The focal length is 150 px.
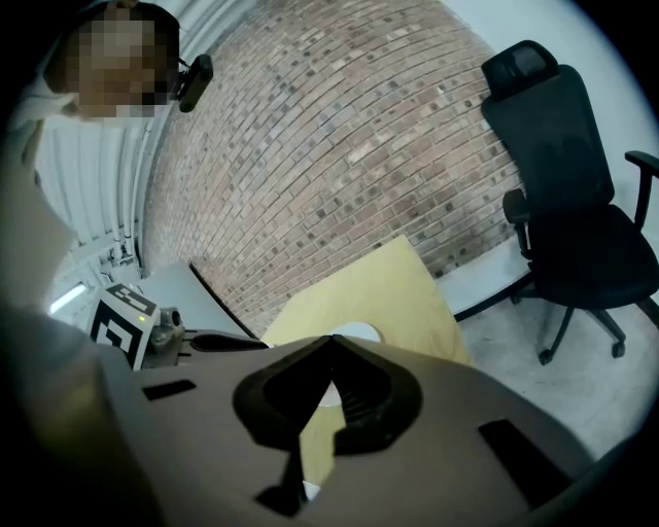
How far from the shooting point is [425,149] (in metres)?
0.53

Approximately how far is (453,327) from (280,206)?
2.815 feet

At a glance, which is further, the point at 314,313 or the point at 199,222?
the point at 199,222

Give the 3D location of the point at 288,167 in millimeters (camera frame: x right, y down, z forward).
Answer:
(-213, -456, 701)

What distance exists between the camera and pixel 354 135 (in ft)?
1.89

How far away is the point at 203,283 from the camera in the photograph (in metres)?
1.34

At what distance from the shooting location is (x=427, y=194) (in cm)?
60.8

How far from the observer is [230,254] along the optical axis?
1.05 meters

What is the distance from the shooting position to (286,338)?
43.1cm

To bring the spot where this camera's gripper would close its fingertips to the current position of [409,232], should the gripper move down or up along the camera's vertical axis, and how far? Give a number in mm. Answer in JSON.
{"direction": "up", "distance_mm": 179}

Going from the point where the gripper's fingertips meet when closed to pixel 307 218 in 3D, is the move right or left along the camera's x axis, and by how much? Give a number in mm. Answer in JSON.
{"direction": "left", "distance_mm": 119}

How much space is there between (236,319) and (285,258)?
1.08 metres

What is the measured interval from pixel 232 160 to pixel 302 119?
0.48 metres

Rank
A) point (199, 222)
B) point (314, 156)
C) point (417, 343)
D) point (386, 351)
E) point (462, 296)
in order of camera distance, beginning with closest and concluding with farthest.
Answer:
point (386, 351) → point (417, 343) → point (314, 156) → point (462, 296) → point (199, 222)

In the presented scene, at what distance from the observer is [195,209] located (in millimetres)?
960

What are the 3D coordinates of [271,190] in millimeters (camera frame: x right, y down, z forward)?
(-325, -365, 774)

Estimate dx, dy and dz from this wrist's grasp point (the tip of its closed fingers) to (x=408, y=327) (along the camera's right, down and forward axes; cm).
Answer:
(12.4, 5.3, 10.3)

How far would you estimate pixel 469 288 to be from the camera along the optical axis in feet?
2.24

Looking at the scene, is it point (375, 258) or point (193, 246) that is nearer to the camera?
point (375, 258)

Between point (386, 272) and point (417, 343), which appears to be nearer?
point (417, 343)

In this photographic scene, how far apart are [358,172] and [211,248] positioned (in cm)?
122.2

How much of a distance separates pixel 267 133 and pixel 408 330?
0.98m

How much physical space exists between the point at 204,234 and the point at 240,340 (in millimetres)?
1287

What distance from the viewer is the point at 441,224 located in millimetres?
646

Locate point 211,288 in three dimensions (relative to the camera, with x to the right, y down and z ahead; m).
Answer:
(-1.203, 0.309, 1.323)

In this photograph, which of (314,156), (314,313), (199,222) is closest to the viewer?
(314,313)

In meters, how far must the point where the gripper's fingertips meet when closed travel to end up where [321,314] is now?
0.34
